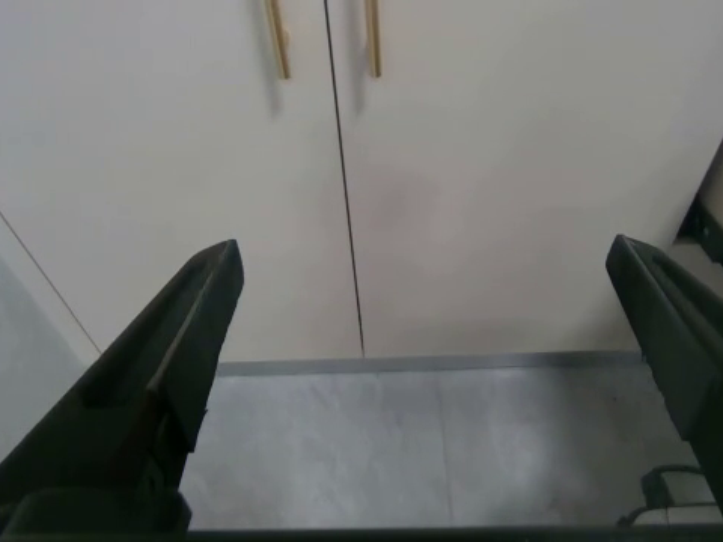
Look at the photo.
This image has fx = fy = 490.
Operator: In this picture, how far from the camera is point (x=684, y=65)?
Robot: 42.4 cm
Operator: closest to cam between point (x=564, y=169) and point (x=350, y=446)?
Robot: Point (x=564, y=169)
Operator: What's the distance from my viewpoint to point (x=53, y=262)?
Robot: 59.8 cm
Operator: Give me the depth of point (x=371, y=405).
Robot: 77.2 cm
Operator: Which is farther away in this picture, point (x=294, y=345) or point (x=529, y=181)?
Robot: Point (x=294, y=345)
